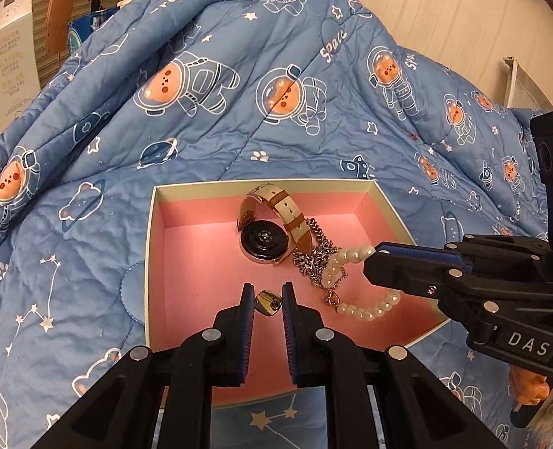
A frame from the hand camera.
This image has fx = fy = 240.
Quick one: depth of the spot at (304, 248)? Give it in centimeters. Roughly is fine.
Maybe 17 centimeters.
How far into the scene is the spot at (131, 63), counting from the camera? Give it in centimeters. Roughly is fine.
Its depth is about 18 centimeters.
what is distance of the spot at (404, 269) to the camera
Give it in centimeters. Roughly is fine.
The spot at (404, 269) sits about 10 centimeters away.
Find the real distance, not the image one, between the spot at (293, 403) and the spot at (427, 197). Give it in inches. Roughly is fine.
That's roughly 13 inches.
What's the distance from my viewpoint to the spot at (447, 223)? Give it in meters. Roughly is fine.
Roughly 0.27 meters from the viewpoint.
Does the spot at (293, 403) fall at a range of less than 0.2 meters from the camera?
yes
